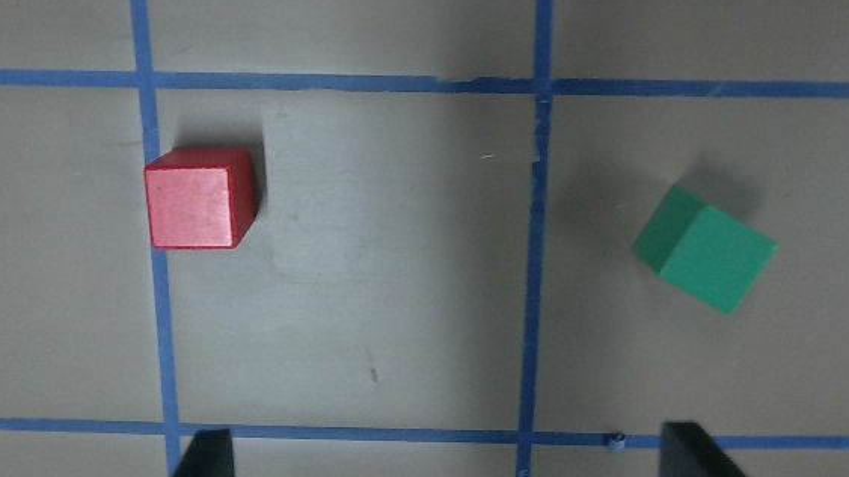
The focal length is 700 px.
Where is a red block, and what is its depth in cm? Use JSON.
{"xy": [199, 190], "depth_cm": 38.1}
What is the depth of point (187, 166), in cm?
38.2
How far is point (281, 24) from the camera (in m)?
0.411
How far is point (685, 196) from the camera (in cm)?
40.9
